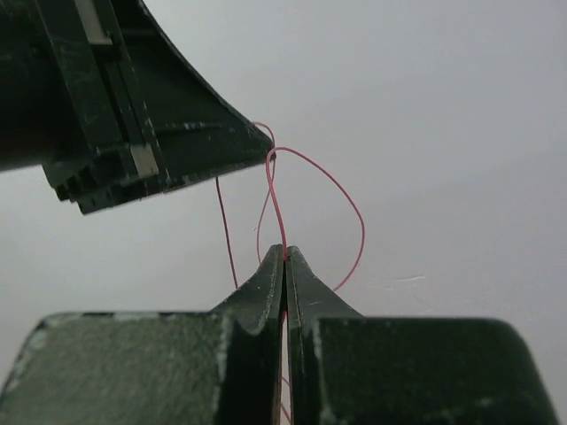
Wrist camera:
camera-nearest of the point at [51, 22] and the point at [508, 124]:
The point at [51, 22]
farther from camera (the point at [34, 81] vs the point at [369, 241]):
The point at [369, 241]
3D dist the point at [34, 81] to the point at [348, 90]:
38.6 cm
